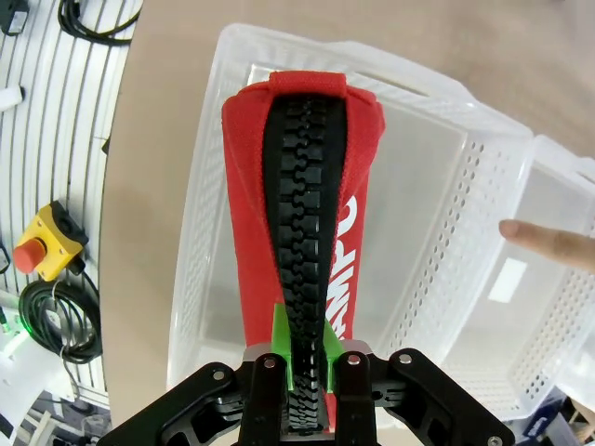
Input: Which is farther from the spot the photo was taken from, the surface at (x=100, y=125) or the pouch seen at (x=256, y=186)? Answer in a sentence.
Output: The farther one is the surface at (x=100, y=125).
Input: In this picture, how far from the camera is the surface at (x=96, y=407), in centimetres? Tell me briefly.
Output: Somewhere near 153 centimeters.
Input: is the surface at (x=85, y=207) nearer to camera compared to the surface at (x=158, y=54)
Output: no
Input: What distance separates the surface at (x=124, y=131) from the camera, in centimetres? Answer in a sentence.
Output: The depth is 24 centimeters.
Input: What's the distance from my viewpoint to the surface at (x=242, y=96), in centimetres? Tell me briefly.
Output: 11 centimeters or so.
Input: Measure the straight-line distance from the pouch seen at (x=256, y=186) to the surface at (x=242, y=96). Measure in centimetres. Tell me briefly.
Output: Just about 3 centimeters.
Input: How far from the surface at (x=158, y=54) is the surface at (x=85, y=207), in centimetres? Tell me briefly.
Output: About 27 centimeters.
Input: Camera-to-surface at (x=46, y=420) range, in centimetres? Tell me briefly.
Output: Estimated at 152 centimeters.
